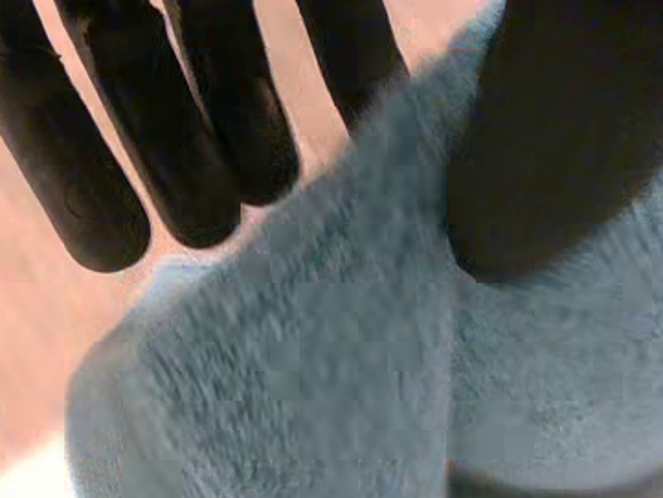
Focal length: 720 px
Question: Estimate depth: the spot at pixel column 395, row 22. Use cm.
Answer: about 74 cm

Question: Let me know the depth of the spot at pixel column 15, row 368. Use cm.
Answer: about 65 cm

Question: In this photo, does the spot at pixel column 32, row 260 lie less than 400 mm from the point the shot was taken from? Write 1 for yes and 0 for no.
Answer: 0

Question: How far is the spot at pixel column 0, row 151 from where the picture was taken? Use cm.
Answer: about 64 cm

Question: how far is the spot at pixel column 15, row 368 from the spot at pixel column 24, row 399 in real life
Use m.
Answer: about 0.03 m

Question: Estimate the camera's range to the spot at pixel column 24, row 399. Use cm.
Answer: about 66 cm

